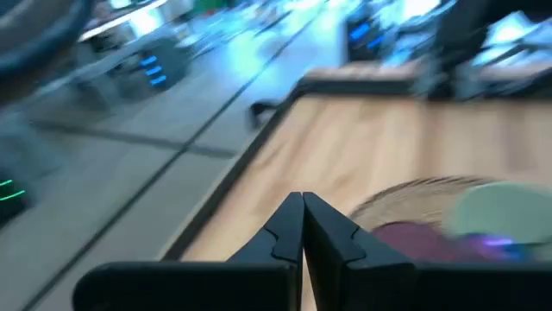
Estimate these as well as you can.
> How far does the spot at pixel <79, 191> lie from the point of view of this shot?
approximately 2.34 m
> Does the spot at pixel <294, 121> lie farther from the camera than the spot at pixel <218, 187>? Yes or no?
yes
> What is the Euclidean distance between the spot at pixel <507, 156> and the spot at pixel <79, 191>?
approximately 2.80 m
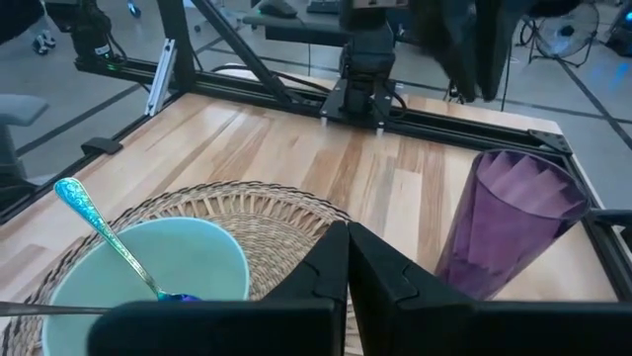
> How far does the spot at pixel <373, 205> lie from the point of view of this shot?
approximately 0.45 m
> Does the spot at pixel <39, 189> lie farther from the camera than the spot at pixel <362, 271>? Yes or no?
yes
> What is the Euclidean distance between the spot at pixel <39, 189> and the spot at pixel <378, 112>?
approximately 0.54 m
